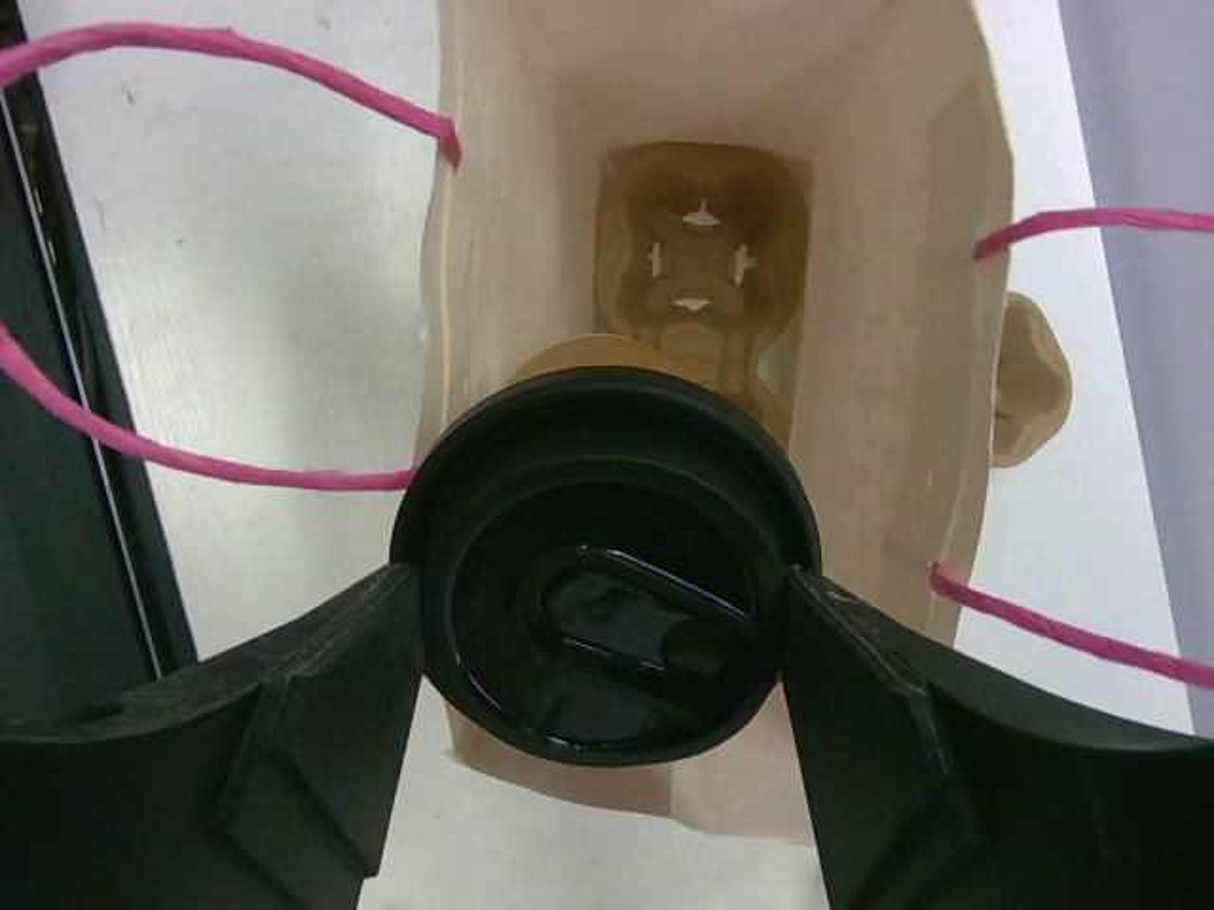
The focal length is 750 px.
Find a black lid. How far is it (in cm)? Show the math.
Location: (604, 522)
Endpoints: (526, 749), (674, 378)
Span in pixels = sqrt((674 - 526)^2 + (749 - 378)^2) = 399 px
Actual span ≈ 7.7 cm
Distance = focal length * actual span / span in pixels = 750 * 7.7 / 399 = 14.5 cm
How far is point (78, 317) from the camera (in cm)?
36.3
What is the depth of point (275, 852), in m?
0.080
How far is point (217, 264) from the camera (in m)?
0.383
